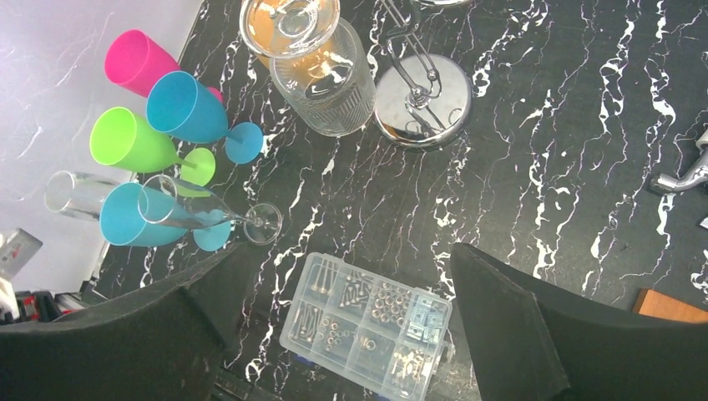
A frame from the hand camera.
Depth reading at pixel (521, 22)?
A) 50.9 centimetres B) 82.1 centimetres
A
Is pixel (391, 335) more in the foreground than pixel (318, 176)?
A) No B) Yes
B
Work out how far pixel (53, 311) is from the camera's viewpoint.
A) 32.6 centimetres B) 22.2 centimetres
A
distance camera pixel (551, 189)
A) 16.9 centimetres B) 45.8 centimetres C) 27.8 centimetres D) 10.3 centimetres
B
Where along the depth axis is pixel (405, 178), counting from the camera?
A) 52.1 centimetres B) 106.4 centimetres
A
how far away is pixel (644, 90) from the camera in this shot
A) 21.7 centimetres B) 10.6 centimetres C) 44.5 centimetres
C
